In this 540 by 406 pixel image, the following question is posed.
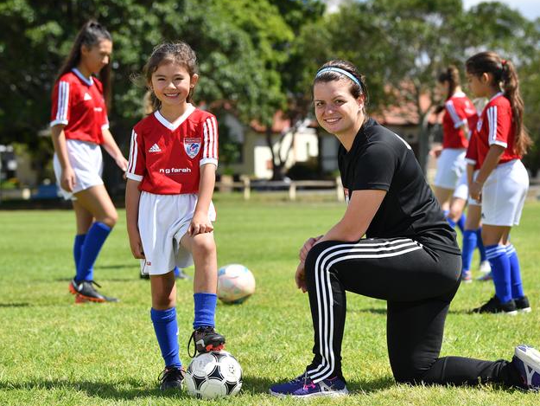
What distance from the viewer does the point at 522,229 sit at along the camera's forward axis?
1666cm

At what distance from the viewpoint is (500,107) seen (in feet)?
20.8

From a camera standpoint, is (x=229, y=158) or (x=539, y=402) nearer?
(x=539, y=402)

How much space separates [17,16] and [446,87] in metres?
23.3

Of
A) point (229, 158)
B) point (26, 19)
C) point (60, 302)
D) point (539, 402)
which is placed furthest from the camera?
point (229, 158)

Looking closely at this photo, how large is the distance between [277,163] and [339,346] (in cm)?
5458

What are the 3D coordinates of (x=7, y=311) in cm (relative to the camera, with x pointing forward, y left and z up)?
(687, 243, -100)

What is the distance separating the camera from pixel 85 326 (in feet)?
19.7

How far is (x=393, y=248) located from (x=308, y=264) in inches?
17.3

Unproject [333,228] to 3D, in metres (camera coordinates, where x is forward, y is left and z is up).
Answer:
(3.82, -0.33, -0.13)

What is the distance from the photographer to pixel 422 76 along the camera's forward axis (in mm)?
41236

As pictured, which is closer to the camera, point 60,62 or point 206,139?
point 206,139

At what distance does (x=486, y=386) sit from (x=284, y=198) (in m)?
32.0

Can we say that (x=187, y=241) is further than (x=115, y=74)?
No

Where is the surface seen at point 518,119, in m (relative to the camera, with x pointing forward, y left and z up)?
(6.39, -2.13, 0.71)

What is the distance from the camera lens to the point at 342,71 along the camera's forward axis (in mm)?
3921

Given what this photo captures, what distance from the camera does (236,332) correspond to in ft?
18.8

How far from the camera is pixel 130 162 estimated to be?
14.3 ft

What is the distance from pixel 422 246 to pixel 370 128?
675 millimetres

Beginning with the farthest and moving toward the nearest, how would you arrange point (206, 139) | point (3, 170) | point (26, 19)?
point (3, 170) → point (26, 19) → point (206, 139)

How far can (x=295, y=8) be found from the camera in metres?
45.3

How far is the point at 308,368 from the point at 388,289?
59cm

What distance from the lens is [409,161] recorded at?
3907 mm
